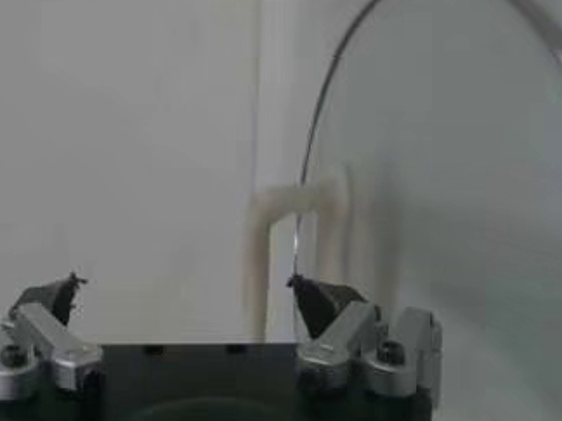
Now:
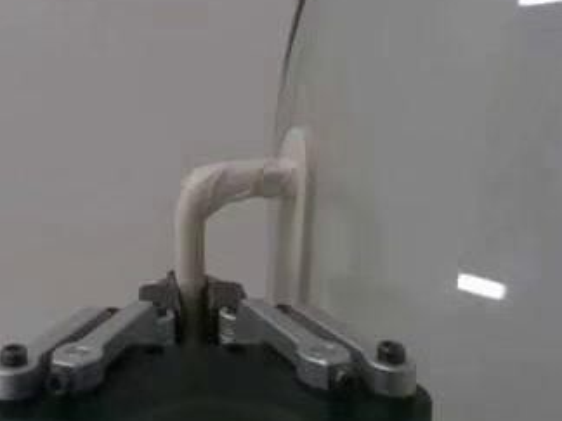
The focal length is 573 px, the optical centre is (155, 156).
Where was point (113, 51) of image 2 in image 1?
out of view
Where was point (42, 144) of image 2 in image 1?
out of view
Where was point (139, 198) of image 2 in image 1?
out of view
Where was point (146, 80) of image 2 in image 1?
out of view
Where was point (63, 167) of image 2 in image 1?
out of view
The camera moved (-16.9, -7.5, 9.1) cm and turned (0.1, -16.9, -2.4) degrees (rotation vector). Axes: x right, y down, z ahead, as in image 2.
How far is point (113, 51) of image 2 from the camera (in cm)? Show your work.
Match in image 1: out of view, so can't triangulate
Estimated depth: about 53.1 cm
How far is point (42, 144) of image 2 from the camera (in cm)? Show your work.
Match in image 1: out of view, so can't triangulate
Estimated depth: about 54.6 cm
